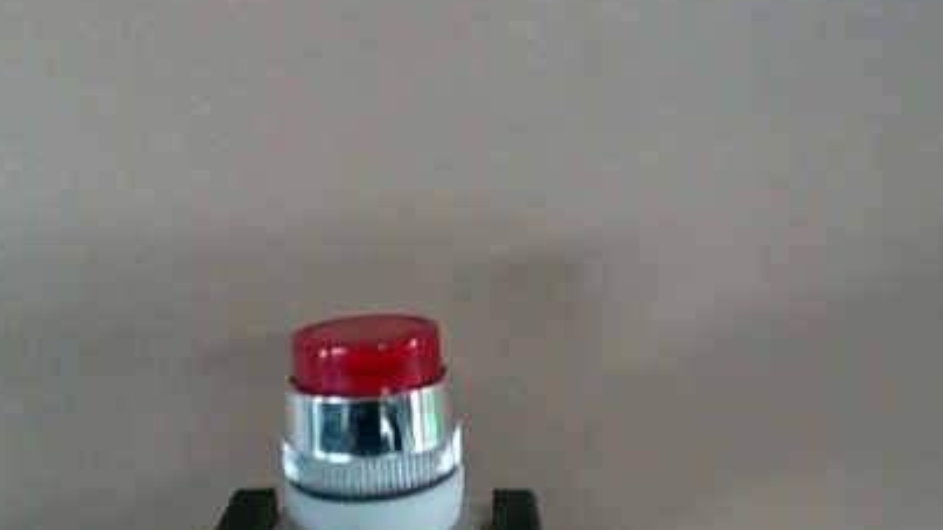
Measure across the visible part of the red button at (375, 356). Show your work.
Physical span: about 2.3 cm
Edge pixels: (292, 356), (439, 356)
Apparent span = 439 - 292 = 147 px
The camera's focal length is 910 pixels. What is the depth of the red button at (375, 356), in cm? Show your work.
Distance from the camera = focal length * physical span / apparent span = 910 * 2.3 / 147 = 14.2 cm
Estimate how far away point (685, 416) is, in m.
0.20
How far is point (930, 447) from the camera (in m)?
0.20
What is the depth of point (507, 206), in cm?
19.1
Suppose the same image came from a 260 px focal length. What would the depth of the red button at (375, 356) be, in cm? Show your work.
Distance from the camera = focal length * physical span / apparent span = 260 * 2.3 / 147 = 4.1 cm
